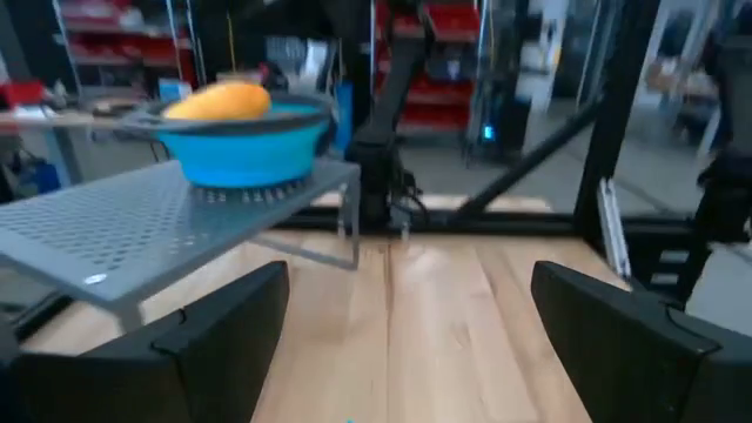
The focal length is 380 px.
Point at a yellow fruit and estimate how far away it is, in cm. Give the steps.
Position in the image: (233, 100)
Edges: (182, 100), (270, 100)
Size in pixels = 270 - 182 = 88 px
Physical size ≈ 8.7 cm
Depth = focal length · physical size / size in pixels = 380 · 8.7 / 88 = 37.6 cm
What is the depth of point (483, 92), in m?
3.79
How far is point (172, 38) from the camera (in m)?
3.73
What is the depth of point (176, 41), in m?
3.72
